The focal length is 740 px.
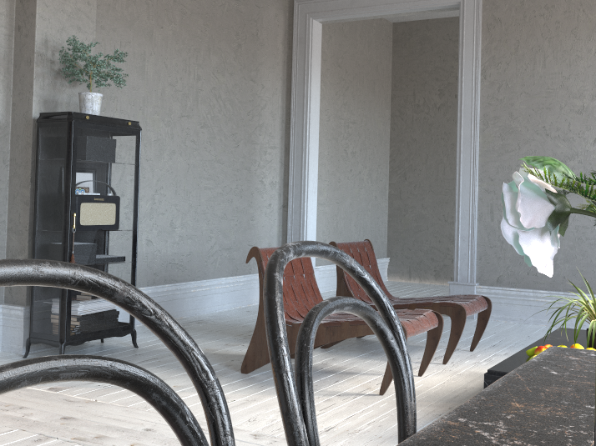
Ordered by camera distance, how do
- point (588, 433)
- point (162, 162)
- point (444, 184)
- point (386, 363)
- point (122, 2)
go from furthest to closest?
point (444, 184)
point (162, 162)
point (122, 2)
point (386, 363)
point (588, 433)

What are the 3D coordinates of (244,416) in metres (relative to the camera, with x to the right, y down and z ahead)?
(-0.23, 0.87, 3.41)

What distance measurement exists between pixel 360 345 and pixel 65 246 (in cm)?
200

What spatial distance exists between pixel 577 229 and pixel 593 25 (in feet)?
5.48

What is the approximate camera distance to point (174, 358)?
4.65 meters

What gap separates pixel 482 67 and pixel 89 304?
3.75m

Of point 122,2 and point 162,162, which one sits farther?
point 162,162

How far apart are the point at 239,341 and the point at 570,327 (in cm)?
267

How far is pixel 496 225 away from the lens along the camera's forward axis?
620 centimetres

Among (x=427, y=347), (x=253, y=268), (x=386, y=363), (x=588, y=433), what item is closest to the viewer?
(x=588, y=433)

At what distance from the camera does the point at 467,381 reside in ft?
13.3

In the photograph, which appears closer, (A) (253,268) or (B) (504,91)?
(B) (504,91)

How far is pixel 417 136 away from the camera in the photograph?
912 centimetres

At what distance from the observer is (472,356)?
4733 mm

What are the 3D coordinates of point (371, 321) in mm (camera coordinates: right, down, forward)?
(114, 152, 1143)

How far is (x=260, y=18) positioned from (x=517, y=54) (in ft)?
7.98

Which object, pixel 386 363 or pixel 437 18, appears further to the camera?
pixel 437 18

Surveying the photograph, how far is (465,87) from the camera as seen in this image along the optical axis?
6.30 metres

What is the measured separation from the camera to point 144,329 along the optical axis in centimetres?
563

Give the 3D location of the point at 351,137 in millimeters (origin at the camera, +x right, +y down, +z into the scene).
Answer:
(612, -993, 8490)

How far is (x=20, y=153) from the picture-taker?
4778 mm

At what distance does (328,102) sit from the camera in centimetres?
804

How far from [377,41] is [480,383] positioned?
19.2 feet
